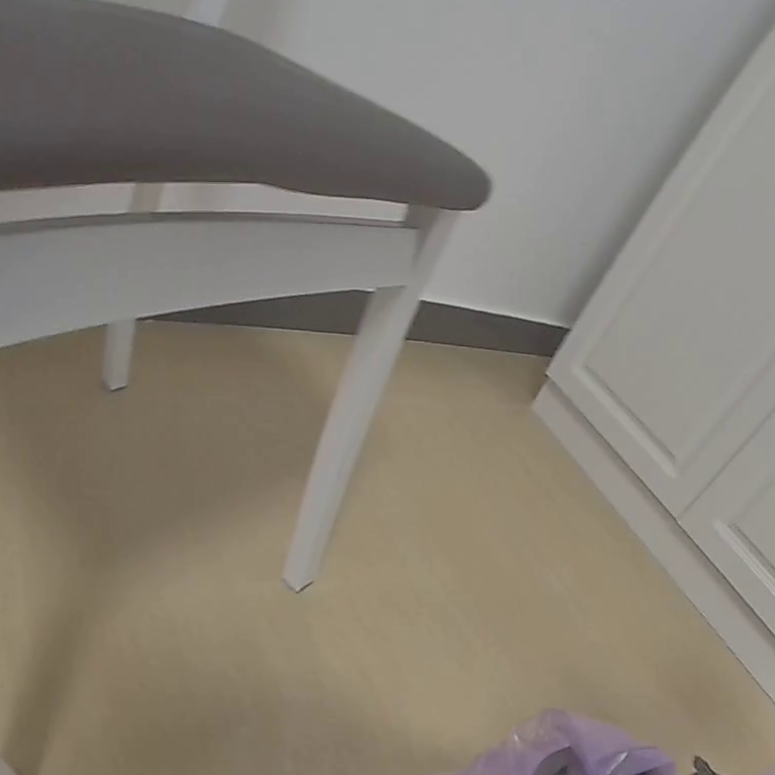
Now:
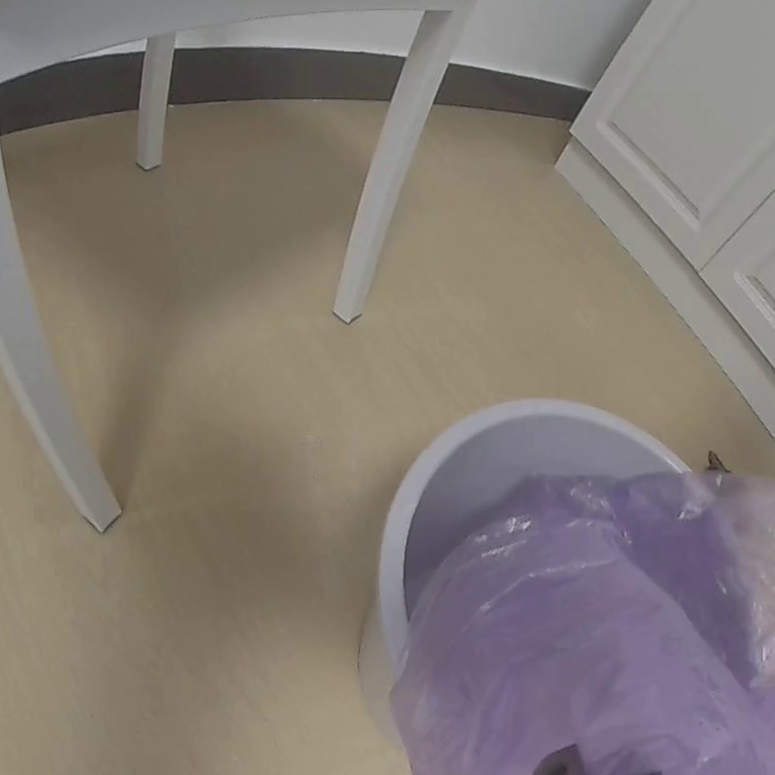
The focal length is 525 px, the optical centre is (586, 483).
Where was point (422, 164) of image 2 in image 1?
[396, 405]
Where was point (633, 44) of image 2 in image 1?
[608, 287]
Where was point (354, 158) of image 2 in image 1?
[319, 401]
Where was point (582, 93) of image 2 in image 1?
[560, 331]
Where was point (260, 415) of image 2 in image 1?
[189, 695]
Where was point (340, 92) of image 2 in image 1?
[311, 325]
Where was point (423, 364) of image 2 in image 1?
[376, 641]
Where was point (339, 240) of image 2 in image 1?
[299, 490]
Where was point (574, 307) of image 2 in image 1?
[546, 564]
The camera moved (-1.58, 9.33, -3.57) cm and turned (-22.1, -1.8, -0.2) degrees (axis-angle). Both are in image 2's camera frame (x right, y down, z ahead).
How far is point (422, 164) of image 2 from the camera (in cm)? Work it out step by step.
In image 1: (396, 405)
Lens distortion: too large to triangulate
Estimated depth ≈ 77.0 cm
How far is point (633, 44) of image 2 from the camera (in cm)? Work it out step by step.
In image 1: (608, 287)
Lens distortion: too large to triangulate
Estimated depth ≈ 75.1 cm
